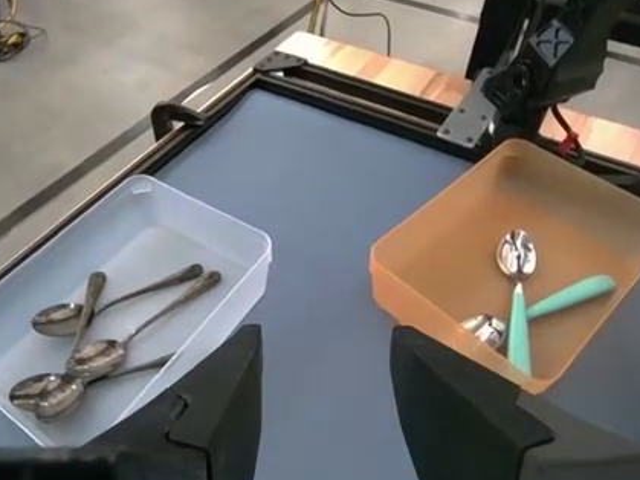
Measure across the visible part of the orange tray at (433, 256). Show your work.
Actual span ≈ 20.0 cm
Opposite edges: (440, 192), (601, 324)
Apparent span = √((601 - 440)² + (324 - 192)²) = 208 px
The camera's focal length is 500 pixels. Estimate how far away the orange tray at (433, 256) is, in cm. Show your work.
Depth = focal length × actual span / apparent span = 500 × 20.0 / 208 = 48.1 cm
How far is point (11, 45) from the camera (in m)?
2.54
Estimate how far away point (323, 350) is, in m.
0.46
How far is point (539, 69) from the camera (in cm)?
51.6
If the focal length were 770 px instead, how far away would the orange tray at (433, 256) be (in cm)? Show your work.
Depth = focal length × actual span / apparent span = 770 × 20.0 / 208 = 74.0 cm
